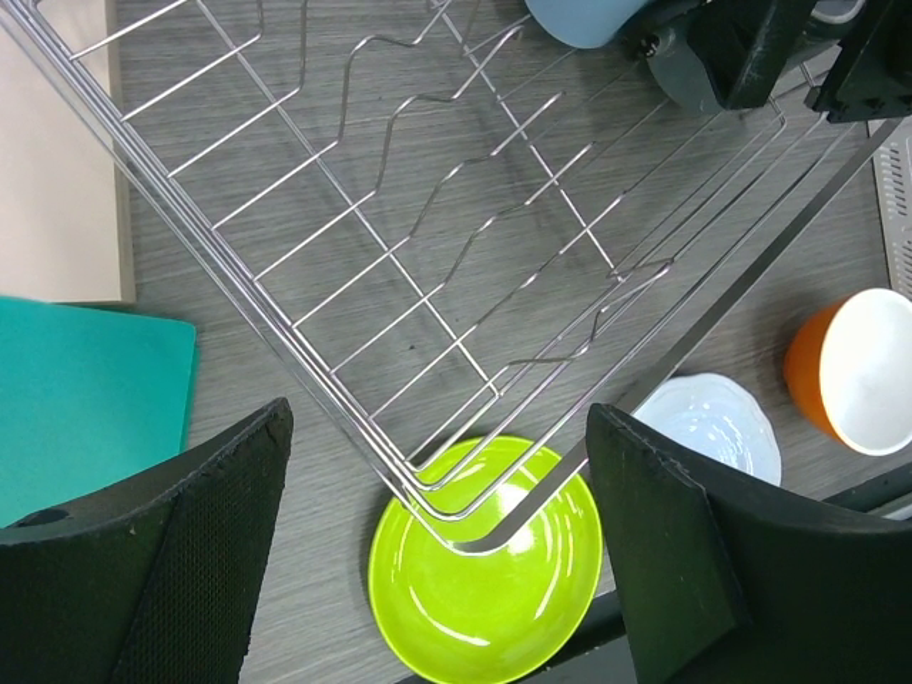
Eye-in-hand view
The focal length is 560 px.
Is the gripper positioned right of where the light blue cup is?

no

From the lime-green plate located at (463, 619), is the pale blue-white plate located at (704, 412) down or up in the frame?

up

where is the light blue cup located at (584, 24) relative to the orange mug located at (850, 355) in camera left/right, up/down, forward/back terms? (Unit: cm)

left: 22 centimeters, up: 19 centimeters and back: 11 centimeters

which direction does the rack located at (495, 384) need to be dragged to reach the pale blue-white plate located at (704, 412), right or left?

right

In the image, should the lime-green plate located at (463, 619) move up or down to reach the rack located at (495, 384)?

up

